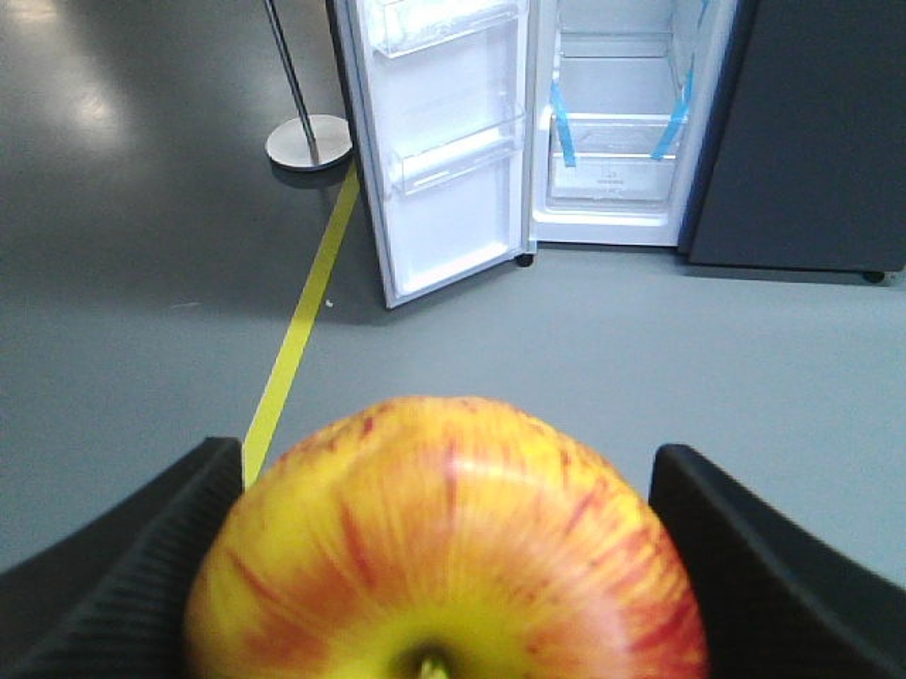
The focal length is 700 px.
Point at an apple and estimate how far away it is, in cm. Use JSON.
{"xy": [435, 538], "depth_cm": 8.3}
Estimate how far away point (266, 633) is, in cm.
8.3
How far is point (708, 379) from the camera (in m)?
1.455
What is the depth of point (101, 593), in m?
0.072
